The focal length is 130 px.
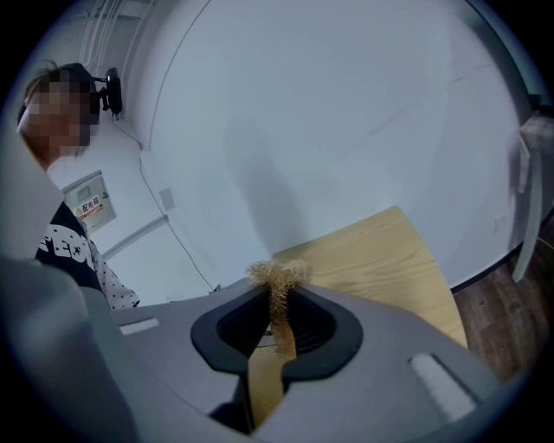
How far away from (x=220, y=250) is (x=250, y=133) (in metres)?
0.831

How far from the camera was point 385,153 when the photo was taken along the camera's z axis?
29.7cm

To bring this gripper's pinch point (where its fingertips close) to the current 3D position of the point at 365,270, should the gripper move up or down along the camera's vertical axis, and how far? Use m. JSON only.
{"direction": "down", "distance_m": 0.069}

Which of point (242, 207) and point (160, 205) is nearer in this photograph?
point (242, 207)

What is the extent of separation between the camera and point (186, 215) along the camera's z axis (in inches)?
37.61

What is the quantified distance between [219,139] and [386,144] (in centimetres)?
64.2

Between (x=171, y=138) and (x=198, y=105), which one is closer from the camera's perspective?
(x=198, y=105)

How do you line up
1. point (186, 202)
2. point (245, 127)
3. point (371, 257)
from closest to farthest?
1. point (371, 257)
2. point (245, 127)
3. point (186, 202)

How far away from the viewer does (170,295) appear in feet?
2.497

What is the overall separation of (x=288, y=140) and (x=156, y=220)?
119.3cm

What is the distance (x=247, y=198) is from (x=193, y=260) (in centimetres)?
84.4

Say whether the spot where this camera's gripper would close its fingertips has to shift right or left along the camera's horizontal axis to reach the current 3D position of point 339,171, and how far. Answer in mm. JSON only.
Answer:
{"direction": "right", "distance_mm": 212}

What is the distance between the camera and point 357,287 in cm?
23.0

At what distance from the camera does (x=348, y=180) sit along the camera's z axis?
386 mm

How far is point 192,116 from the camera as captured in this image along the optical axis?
0.519 m

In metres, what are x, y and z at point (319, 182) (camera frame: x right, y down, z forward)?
(0.151, -0.117, 0.433)

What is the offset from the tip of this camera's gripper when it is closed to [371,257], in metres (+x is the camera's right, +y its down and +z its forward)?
(0.238, 0.045, 0.161)

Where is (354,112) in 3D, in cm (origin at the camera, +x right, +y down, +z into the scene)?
(22.5, -30.0, 28.4)

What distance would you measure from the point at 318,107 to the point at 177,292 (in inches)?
54.75

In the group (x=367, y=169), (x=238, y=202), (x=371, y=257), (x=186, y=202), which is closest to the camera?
(x=371, y=257)

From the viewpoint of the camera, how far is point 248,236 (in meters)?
0.724

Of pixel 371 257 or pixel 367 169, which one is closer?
pixel 371 257

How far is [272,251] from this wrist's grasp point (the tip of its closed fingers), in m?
0.605

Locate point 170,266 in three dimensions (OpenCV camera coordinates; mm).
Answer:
(-849, 406, 850)

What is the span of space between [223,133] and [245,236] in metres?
0.538

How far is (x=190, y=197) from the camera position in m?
0.822

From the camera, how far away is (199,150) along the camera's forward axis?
60.1cm
